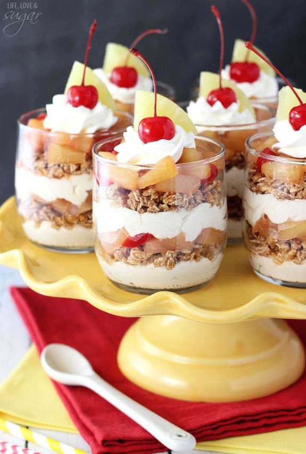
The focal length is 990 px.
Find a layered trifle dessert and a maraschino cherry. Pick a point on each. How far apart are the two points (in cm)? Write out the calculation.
Layered trifle dessert: at (160, 202), depth ≈ 52.0 cm
Maraschino cherry: at (221, 92), depth ≈ 60.3 cm
Difference in the image plane ≈ 7.9 cm
Depth difference = 60.3 - 52.0 = 8.3 cm
Total distance = sqrt(difference in the image plane^2 + depth difference^2) = sqrt(7.9^2 + 8.3^2) = 11.5 cm
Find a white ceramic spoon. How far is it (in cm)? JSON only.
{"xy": [87, 377], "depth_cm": 58.6}
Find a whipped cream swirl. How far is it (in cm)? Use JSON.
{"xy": [153, 148], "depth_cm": 52.1}
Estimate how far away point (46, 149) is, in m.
0.582
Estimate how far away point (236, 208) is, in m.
0.606
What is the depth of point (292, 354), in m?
0.604
